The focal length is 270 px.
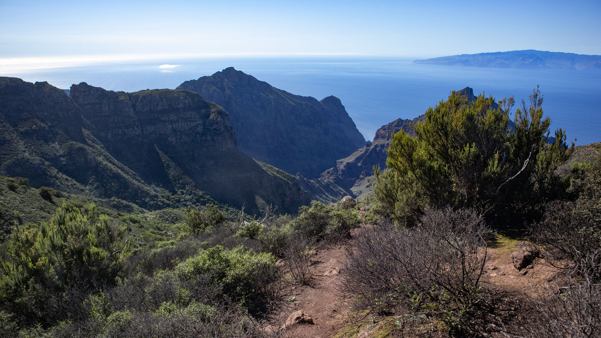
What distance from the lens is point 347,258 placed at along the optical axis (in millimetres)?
6184

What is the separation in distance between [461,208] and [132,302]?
9210 mm

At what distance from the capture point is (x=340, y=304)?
598 cm

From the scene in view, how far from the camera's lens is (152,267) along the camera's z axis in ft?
36.5

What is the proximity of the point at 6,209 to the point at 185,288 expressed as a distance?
71.9 ft

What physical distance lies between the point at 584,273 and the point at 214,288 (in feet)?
20.9

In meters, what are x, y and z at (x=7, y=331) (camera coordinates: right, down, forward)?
(-7.12, 3.94, 6.52)

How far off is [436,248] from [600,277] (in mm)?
2042

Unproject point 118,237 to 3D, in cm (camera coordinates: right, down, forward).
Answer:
(-839, 314, 1237)

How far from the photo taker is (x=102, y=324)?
550 centimetres

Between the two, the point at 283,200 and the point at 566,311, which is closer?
the point at 566,311

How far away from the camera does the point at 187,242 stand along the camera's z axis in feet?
43.3

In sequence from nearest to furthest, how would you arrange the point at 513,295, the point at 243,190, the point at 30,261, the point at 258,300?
the point at 513,295
the point at 258,300
the point at 30,261
the point at 243,190

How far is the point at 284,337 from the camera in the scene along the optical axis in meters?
5.18

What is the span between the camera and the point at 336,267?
8.54 m

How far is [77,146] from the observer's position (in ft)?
133

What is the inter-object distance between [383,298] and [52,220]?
1297 cm

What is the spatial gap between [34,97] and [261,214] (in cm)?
4046

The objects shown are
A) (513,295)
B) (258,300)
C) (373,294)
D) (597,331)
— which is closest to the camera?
(597,331)

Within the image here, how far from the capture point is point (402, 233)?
20.3ft

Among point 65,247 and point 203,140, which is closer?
point 65,247

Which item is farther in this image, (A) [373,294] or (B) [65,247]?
(B) [65,247]

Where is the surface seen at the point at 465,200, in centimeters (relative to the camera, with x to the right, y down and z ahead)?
(515, 97, 841)
